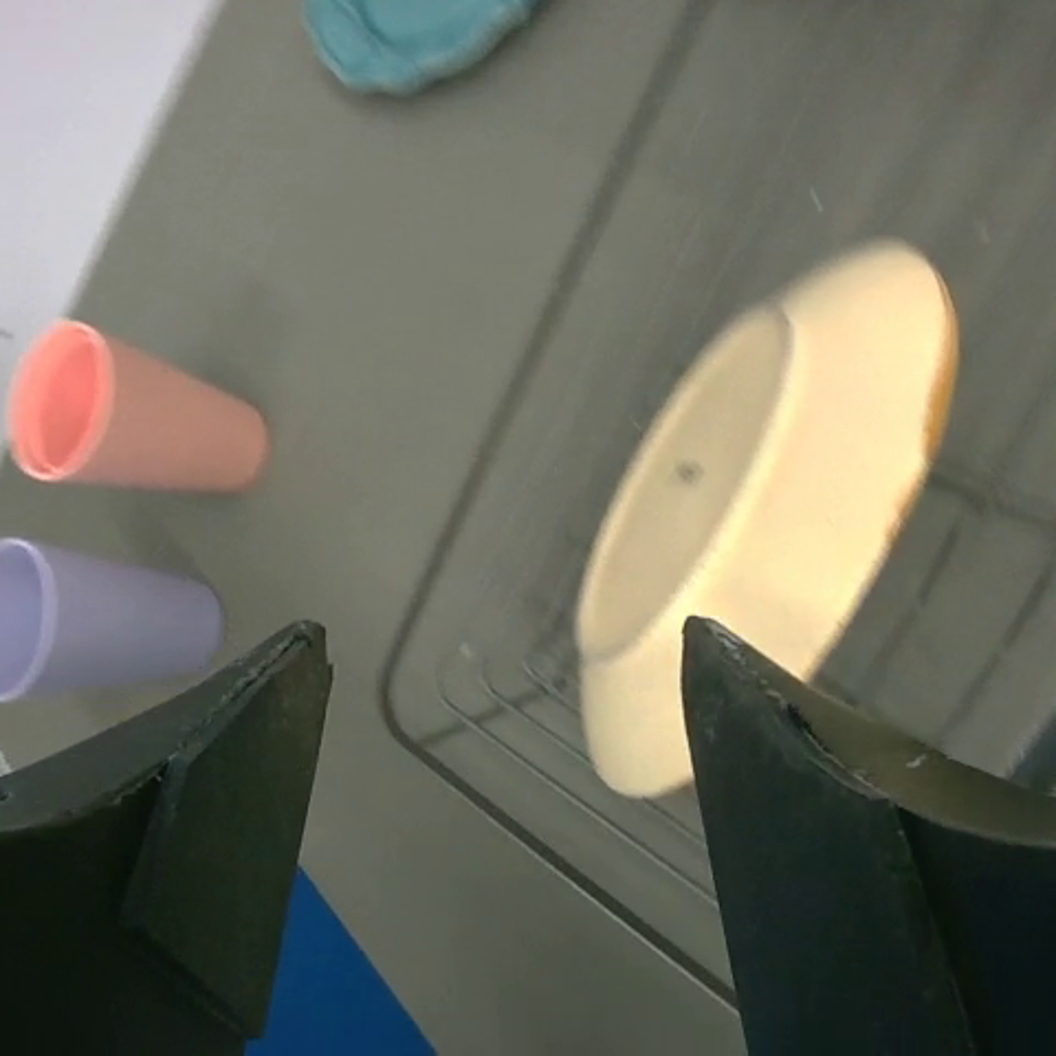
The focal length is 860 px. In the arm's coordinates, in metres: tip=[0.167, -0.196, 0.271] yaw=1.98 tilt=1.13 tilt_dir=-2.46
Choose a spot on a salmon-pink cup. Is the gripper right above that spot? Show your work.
Salmon-pink cup: pixel (104, 412)
Spot straight below the gripper: (815, 670)
Gap right in the picture ≈ -0.311 m
Gap up in the picture ≈ 0.133 m
Picture right, in the arm's axes = (cos(yaw), sin(yaw)) = (cos(1.98), sin(1.98)) = (-0.398, 0.917)
Picture up, in the arm's axes = (-sin(yaw), cos(yaw)) = (-0.917, -0.398)
Move = gap right × picture right + gap up × picture up = -0.311 × (-0.398, 0.917) + 0.133 × (-0.917, -0.398) = (0.002, -0.338) m
New position = tip + move = (0.167, -0.196) + (0.002, -0.338) = (0.169, -0.534) m
Distance to move = √(0.002² + (-0.338)²) = 0.338 m
Lined up (within 0.02 m)? 0.338 ≥ 0.02, so no
